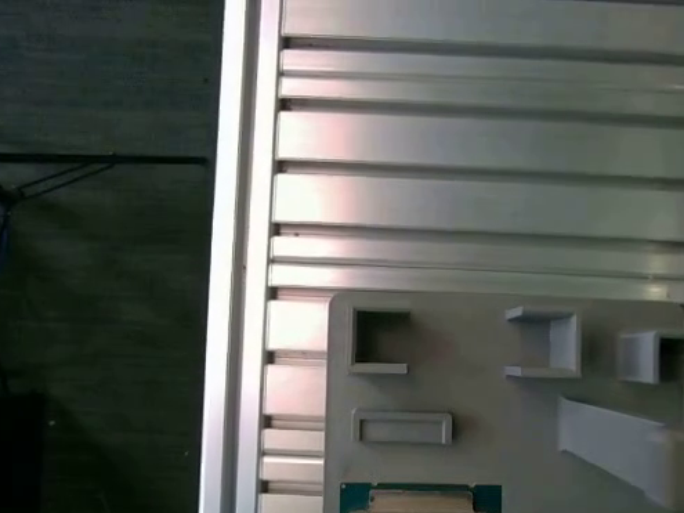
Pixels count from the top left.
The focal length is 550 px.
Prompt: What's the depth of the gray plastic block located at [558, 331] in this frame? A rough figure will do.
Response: Approx. 32 centimetres.

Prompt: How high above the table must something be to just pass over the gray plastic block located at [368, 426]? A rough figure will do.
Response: Approx. 2 centimetres.

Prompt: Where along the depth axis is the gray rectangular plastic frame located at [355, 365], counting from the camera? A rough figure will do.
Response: Approx. 29 centimetres.

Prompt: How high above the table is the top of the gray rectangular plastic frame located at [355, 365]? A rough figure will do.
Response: Approx. 5 centimetres.

